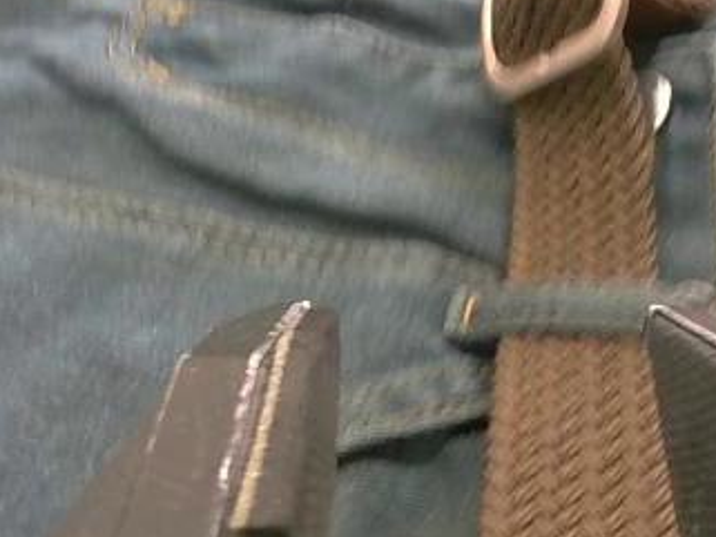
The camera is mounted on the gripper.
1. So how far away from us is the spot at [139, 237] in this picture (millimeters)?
It's 213 millimeters away.
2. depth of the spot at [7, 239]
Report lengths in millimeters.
Maybe 216 millimeters.
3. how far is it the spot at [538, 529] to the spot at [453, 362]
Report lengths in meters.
0.046 meters or so.
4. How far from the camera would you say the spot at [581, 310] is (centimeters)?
Roughly 17.3 centimeters from the viewpoint.
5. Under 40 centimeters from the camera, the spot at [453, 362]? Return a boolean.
true
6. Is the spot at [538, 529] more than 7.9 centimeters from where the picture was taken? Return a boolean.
true
